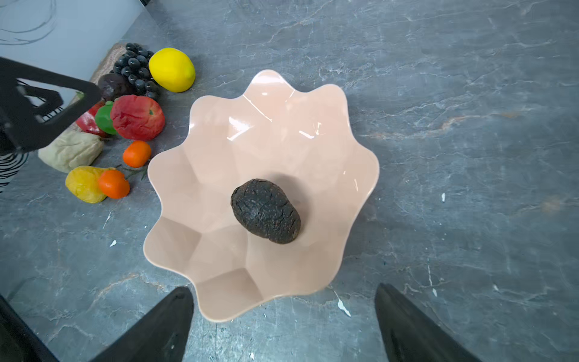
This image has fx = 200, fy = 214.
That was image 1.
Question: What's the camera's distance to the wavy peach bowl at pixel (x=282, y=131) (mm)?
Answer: About 274 mm.

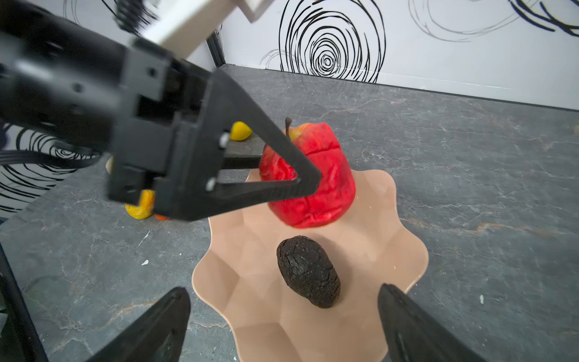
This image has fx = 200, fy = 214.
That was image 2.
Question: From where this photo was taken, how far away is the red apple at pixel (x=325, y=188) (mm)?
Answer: About 135 mm.

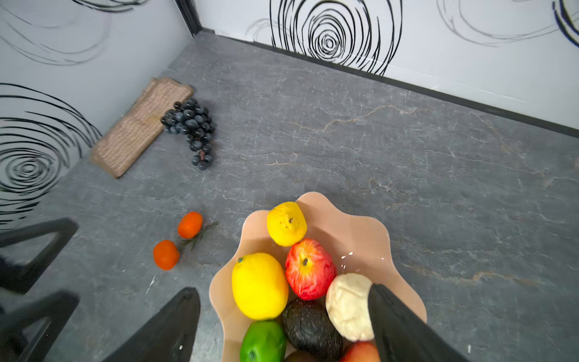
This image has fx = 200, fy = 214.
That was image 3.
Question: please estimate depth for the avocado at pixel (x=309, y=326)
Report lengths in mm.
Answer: About 236 mm.

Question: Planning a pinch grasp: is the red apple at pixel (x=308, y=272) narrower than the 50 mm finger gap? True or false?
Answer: False.

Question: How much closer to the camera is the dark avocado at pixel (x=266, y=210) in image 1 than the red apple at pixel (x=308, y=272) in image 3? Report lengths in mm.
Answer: 51 mm.

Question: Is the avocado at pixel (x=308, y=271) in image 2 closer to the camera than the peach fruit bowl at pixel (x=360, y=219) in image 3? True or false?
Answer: True.

